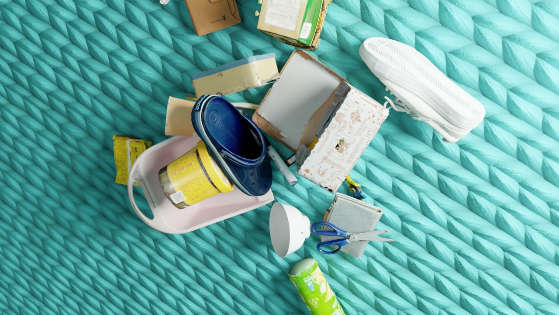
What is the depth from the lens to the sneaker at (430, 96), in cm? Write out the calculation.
Opposite edges: (361, 43), (469, 133)
True size parallel to the image plane ~ 24.9 cm
Size in the image = sqrt((469 - 361)**2 + (133 - 43)**2) = 141 px
Focal length ~ 400 px
Depth = focal length * true size / size in the image = 400 * 24.9 / 141 = 70.6 cm
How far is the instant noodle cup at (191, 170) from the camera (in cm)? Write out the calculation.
Opposite edges: (167, 197), (217, 163)
True size parallel to the image plane ~ 12.2 cm
Size in the image = sqrt((217 - 167)**2 + (197 - 163)**2) = 60 px
Depth = focal length * true size / size in the image = 400 * 12.2 / 60 = 81.3 cm
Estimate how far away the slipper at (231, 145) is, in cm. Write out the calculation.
Opposite edges: (201, 95), (269, 190)
True size parallel to the image plane ~ 22.6 cm
Size in the image = sqrt((269 - 201)**2 + (190 - 95)**2) = 117 px
Depth = focal length * true size / size in the image = 400 * 22.6 / 117 = 77.3 cm
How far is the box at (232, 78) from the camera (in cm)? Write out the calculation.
Opposite edges: (186, 94), (278, 71)
True size parallel to the image plane ~ 18.5 cm
Size in the image = sqrt((278 - 186)**2 + (94 - 71)**2) = 95 px
Depth = focal length * true size / size in the image = 400 * 18.5 / 95 = 77.9 cm
